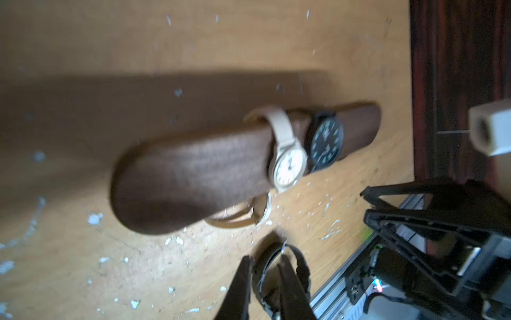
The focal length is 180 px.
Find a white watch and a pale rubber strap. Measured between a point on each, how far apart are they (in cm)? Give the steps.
White watch: pixel (288, 164), depth ~ 12.4 cm
Pale rubber strap: pixel (272, 112), depth ~ 12.0 cm
Difference in the image plane ~ 3.5 cm
Depth difference = 12.4 - 12.0 = 0.4 cm
Total distance = sqrt(difference in the image plane**2 + depth difference**2) = sqrt(3.5**2 + 0.4**2) = 3.5 cm
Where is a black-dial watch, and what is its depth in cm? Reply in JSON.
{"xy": [325, 132], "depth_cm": 13.8}
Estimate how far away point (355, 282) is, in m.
0.338
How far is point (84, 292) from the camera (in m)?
0.139
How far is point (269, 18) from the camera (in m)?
0.214
